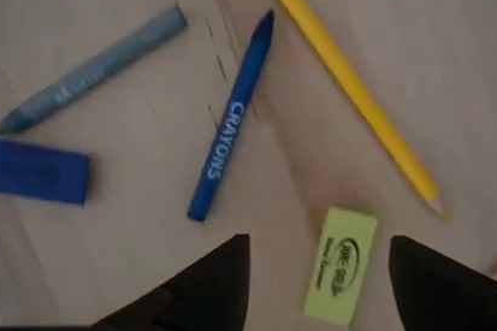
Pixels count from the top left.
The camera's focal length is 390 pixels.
- If the picture were reflected across its vertical centre line, is the small yellow eraser near x=350, y=226 then to the right or left of the blue crayon near x=224, y=141?
= left
- Claim one: the blue eraser near x=23, y=169 sits left of the small yellow eraser near x=350, y=226. Claim two: the blue eraser near x=23, y=169 sits right of the small yellow eraser near x=350, y=226. Which claim is true, the second claim or the first claim?
= the first claim
- If the image were flipped only top to bottom, which side of the grey-blue crayon near x=167, y=23 would the blue eraser near x=23, y=169 be on, left or right?
= left
- In standard image coordinates, is the x value of the grey-blue crayon near x=167, y=23 greater than half the image width?
= no
